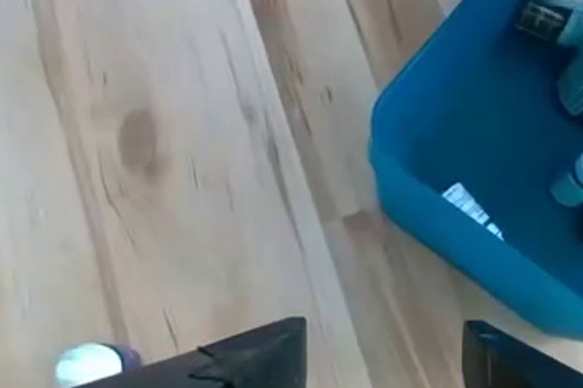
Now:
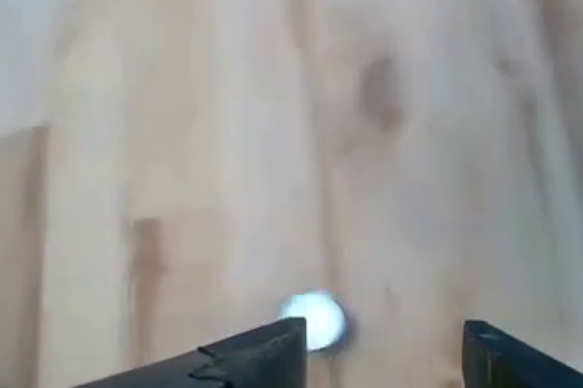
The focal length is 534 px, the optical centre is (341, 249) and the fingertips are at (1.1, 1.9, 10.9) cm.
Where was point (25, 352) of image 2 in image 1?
out of view
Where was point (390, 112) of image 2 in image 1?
[152, 162]
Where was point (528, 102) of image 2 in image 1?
[272, 148]
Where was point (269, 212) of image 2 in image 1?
[41, 269]
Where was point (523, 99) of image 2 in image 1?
[267, 144]
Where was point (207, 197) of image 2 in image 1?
out of view
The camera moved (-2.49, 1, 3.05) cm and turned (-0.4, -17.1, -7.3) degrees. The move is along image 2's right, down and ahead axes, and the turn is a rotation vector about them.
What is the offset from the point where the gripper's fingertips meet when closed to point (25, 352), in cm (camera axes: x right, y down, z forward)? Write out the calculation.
Same point in image 1: out of view, so can't triangulate
Depth by eye ≈ 22.2 cm
Right of the camera ≈ -13.3 cm
Down from the camera ≈ 4.3 cm
From the fingertips = (right, down, depth) - fingertips = (-13.3, 4.3, 22.2) - (1.1, 1.9, 10.9) = (-14.4, 2.4, 11.3) cm
If I closed now, would that point be between the fingertips? no
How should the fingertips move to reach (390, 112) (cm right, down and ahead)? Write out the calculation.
Same point in image 1: (152, 162)
Lens distortion: small
With the camera's turn undone = (152, 162) rotated by (0.4, 17.1, 7.3) degrees = (330, 151)
Shift in x = 330 - 390 = -60 px
Pixels from centre = 330 - 341 = -11 px
Depth = (focal length · move right - pixels from centre · move ahead) / shift = (534 · (-2.49) - (-11) · 3.05) / (-60) = (-1329.66 - (-33.55)) / (-60) = -1296.11 / (-60) = 21.6 cm
Right of the camera = (x - centre x) · depth / focal length = (390 - 341) · 21.6 / 534 = 2.0 cm
Down from the camera = (y - centre y) · depth / focal length = (112 - 249) · 21.6 / 534 = -5.5 cm
From the fingertips = (right, down, depth) - fingertips = (2.0, -5.5, 21.6) - (1.1, 1.9, 10.9) = (0.9, -7.4, 10.7) cm
If I closed now, would that point be between the fingertips? no
